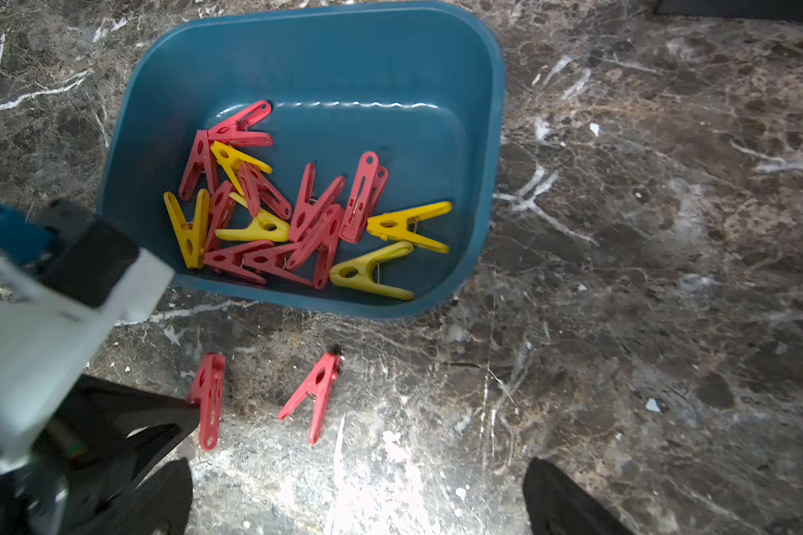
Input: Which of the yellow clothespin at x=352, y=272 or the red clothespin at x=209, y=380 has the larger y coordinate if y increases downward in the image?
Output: the red clothespin
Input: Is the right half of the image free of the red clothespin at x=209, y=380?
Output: yes
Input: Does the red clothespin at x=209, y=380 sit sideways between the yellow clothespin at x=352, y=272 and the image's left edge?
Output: yes
